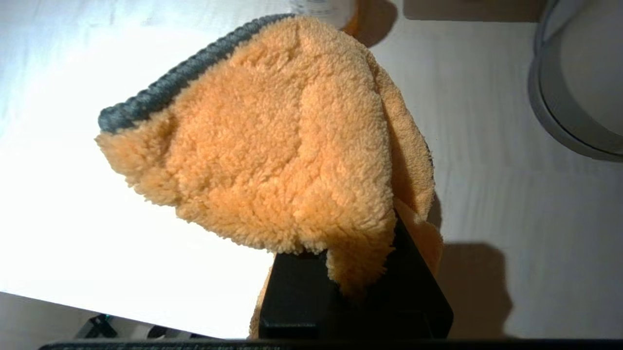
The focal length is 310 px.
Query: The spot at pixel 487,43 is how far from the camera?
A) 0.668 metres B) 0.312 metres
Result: B
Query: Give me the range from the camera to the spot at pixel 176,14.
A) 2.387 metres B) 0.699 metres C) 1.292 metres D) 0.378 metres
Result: D
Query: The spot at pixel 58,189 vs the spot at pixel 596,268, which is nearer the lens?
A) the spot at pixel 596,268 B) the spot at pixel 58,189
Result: A
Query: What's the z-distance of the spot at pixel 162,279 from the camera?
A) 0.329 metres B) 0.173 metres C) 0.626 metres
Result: A
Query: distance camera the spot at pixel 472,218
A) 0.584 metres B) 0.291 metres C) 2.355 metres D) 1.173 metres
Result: B
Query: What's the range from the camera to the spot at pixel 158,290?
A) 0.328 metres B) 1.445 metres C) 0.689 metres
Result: A
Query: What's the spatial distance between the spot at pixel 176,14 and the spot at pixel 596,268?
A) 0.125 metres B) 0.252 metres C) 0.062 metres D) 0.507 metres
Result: D
